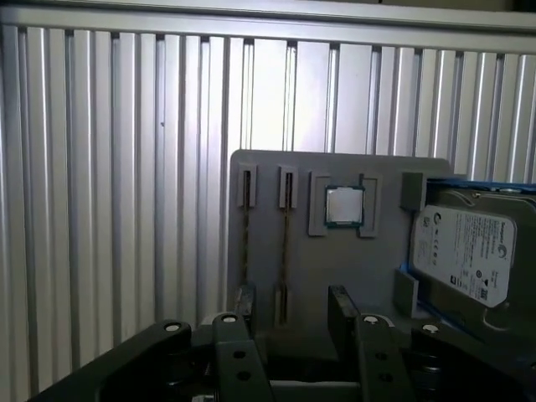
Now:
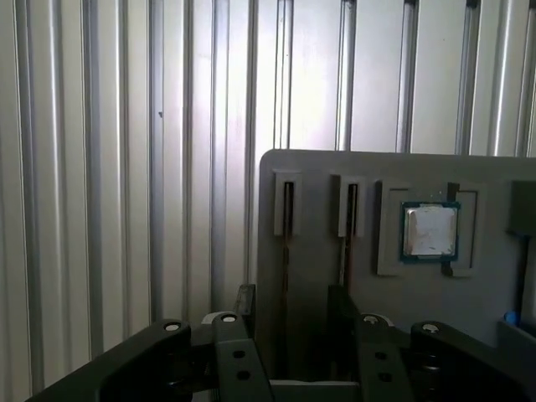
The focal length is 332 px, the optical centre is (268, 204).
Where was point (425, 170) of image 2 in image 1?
[342, 164]
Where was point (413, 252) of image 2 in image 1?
[333, 219]
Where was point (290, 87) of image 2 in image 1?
[251, 106]
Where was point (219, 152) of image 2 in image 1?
[202, 150]
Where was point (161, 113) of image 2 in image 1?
[162, 123]
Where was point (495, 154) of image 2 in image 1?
[393, 154]
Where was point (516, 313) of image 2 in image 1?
[406, 263]
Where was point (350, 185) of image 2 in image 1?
[287, 173]
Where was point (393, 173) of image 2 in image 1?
[320, 166]
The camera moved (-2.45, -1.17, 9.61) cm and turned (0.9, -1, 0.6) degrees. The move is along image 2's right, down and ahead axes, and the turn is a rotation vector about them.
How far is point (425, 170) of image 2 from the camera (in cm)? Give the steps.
Same point in image 1: (342, 164)
Lens distortion: small
Without the rotation = (342, 164) rotated by (-0.9, 1, -0.6) degrees = (348, 168)
Shift in x = 348 − 425 = -77 px
Pixels from centre = 348 − 268 = 80 px
Depth = (focal length × move right − pixels from centre × move ahead) ÷ shift = (332 × (-2.45) − 80 × 9.61) ÷ (-77) = (-813.4 − 768.8) ÷ (-77) = -1582.2 ÷ (-77) = 20.5 cm
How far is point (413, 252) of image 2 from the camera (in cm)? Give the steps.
Same point in image 1: (333, 219)
Lens distortion: small
Without the rotation = (333, 219) rotated by (-0.9, 1, -0.6) degrees = (339, 224)
Shift in x = 339 − 413 = -74 px
Pixels from centre = 339 − 268 = 71 px
Depth = (focal length × move right − pixels from centre × move ahead) ÷ shift = (332 × (-2.45) − 71 × 9.61) ÷ (-74) = (-813.4 − 682.31) ÷ (-74) = -1495.71 ÷ (-74) = 20.2 cm
